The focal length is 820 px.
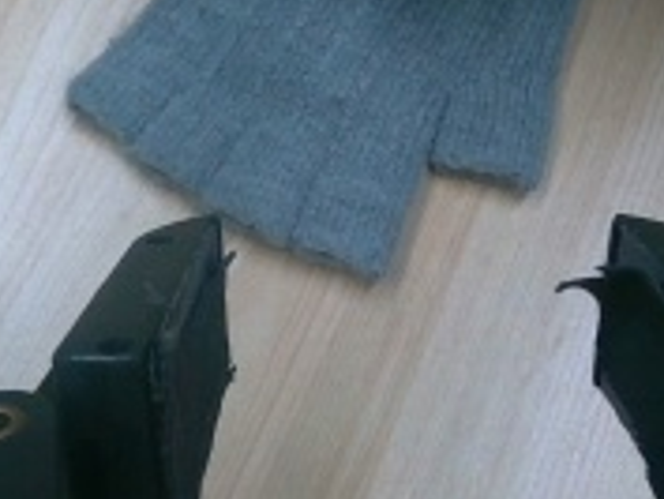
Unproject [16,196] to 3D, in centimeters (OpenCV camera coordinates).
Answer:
(-7.7, -1.3, 20.4)

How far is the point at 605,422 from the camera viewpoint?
0.190m

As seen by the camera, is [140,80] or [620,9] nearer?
[140,80]

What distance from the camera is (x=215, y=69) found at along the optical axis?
0.706 feet

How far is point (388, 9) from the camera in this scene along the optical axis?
0.224 metres

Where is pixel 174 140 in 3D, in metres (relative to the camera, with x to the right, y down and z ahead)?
(-0.039, -0.027, 0.207)

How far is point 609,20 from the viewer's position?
0.234 metres

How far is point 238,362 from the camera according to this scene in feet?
0.627

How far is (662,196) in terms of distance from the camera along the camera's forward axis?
8.40 inches

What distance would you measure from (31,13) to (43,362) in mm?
97

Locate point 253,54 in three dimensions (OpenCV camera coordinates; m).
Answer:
(-0.020, -0.051, 0.217)

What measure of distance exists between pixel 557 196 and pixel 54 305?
0.128 metres

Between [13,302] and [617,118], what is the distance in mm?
163

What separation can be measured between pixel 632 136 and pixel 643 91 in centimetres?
1.5

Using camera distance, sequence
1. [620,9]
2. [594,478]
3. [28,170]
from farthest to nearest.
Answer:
[620,9] → [28,170] → [594,478]

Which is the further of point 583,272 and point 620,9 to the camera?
point 620,9

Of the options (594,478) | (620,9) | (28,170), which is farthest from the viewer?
(620,9)

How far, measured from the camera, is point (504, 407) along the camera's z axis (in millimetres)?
190

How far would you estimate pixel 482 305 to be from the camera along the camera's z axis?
7.84 inches

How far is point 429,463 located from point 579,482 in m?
0.035

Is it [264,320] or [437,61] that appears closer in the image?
[264,320]

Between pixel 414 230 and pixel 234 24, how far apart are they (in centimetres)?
7.3

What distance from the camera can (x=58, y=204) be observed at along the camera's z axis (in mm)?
204
